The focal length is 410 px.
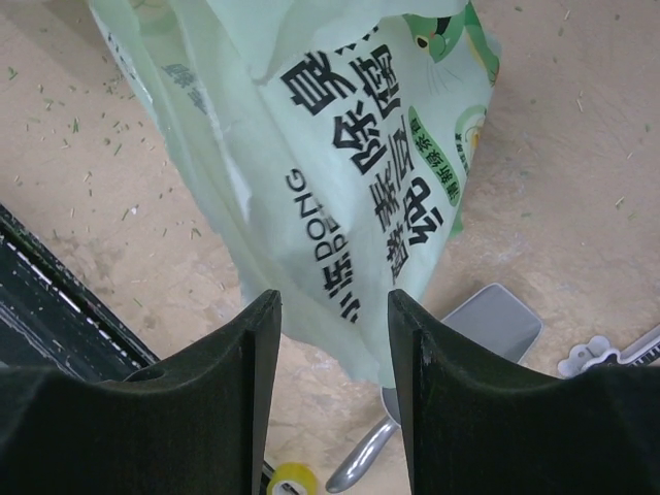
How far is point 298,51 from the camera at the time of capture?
5.76 inches

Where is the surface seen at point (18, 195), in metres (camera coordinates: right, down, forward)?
(-0.310, -0.056, 0.388)

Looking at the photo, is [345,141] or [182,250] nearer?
[345,141]

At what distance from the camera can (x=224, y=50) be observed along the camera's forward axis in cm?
13.6

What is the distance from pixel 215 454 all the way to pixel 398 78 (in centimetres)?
16.6

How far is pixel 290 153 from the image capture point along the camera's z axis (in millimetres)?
145

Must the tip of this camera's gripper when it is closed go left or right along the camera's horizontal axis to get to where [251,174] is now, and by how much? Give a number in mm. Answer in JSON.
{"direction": "left", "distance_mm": 29}

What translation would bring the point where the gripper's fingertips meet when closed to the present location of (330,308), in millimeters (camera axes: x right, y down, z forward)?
(-1, 7, 16)

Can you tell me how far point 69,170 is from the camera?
374 millimetres

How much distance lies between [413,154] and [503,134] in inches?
5.94

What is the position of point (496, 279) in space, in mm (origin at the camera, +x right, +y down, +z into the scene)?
(132, 22, 334)

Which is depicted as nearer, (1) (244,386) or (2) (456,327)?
(1) (244,386)

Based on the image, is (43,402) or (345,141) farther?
(345,141)

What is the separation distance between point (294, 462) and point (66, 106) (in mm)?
398

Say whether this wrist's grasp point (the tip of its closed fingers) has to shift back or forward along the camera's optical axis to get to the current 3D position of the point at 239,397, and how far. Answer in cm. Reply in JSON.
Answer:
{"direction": "back", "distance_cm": 6.4}

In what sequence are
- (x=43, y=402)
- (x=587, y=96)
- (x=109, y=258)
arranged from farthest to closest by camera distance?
(x=109, y=258), (x=587, y=96), (x=43, y=402)

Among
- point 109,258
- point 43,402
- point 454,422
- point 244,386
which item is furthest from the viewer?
point 109,258

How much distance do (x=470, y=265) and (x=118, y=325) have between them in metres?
0.341

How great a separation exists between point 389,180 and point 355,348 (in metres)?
0.074

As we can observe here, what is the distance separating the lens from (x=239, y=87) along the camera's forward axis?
0.452ft

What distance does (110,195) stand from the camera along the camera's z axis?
37.3 cm

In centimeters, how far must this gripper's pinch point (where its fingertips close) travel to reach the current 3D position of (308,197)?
3.7

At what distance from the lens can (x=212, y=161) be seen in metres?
0.137

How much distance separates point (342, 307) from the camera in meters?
0.168

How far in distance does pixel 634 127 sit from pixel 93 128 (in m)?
0.445

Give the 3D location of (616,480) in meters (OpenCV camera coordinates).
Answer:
(0.023, 0.019, 0.033)

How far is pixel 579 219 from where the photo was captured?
314mm
